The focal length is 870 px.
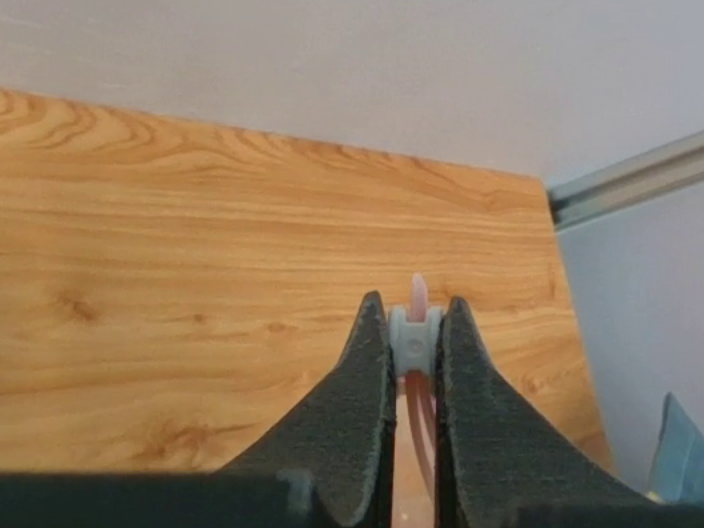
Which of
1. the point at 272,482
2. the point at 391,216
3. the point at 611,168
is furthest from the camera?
the point at 611,168

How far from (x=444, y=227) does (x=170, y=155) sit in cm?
20.2

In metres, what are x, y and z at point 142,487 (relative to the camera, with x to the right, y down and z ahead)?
(-0.008, 0.009, 0.036)

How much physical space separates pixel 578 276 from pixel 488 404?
2.037 feet

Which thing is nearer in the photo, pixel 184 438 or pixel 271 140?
pixel 184 438

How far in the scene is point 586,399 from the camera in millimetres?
612

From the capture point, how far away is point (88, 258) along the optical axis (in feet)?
1.164

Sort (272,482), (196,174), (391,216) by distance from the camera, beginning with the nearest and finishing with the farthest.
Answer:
(272,482) → (196,174) → (391,216)

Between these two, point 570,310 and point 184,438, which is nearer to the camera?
point 184,438

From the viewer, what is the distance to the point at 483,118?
1.616ft

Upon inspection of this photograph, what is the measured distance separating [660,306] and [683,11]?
308 millimetres

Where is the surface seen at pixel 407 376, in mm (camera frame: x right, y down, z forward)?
(7, 14, 113)

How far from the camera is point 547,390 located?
0.576 meters

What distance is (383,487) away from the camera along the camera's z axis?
7.8 cm

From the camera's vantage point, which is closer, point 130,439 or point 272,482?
point 272,482

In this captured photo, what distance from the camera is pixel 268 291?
0.419 meters

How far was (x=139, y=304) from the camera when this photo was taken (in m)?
0.366

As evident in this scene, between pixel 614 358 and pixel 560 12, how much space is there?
360 mm

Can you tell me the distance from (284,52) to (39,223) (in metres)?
0.119

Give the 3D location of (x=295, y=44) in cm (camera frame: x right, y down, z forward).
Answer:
(-2.3, -9.1, 35.8)

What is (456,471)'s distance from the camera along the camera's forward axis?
0.079 meters

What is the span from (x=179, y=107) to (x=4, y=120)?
0.260 ft

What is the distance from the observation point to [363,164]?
49.8 centimetres
